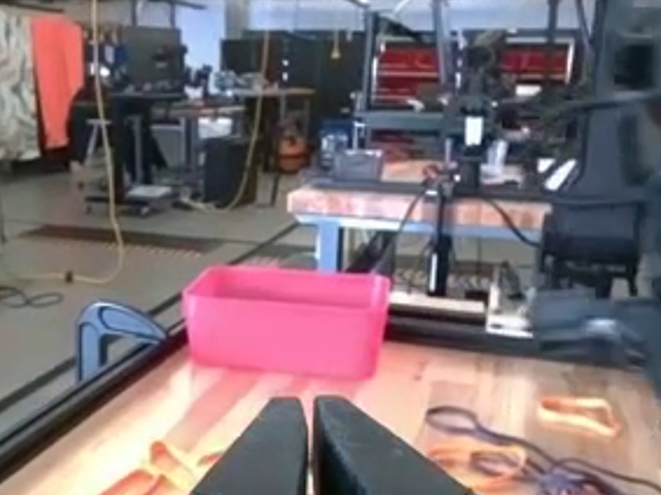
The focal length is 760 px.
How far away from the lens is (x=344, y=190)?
1.910 metres

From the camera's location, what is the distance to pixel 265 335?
0.664m

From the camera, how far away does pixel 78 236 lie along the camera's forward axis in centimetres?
512.4

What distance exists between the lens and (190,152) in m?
5.537

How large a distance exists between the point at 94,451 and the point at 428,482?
479 millimetres

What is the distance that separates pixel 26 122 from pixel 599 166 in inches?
192.05

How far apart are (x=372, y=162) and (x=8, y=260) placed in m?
3.193

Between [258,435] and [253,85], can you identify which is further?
[253,85]

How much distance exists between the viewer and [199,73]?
5370 millimetres

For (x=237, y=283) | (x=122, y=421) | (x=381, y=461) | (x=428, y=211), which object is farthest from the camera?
(x=428, y=211)

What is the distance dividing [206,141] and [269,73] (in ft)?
2.131

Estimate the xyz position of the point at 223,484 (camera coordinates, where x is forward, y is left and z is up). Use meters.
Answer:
(0.074, 0.011, -0.024)

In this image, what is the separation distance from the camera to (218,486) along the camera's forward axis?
73mm

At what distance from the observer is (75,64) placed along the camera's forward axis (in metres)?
5.239

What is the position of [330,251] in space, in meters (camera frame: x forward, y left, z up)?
(1.911, 0.006, -0.011)

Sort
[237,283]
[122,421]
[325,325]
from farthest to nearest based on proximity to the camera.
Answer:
[237,283] → [325,325] → [122,421]

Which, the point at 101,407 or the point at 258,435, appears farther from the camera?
the point at 101,407

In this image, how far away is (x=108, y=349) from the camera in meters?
0.719

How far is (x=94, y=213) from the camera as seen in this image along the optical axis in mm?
5594

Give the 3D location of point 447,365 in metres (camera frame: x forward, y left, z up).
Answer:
(0.722, -0.107, -0.112)

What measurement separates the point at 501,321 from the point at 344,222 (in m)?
1.108

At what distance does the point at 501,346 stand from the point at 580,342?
347 millimetres

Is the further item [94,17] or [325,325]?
[94,17]
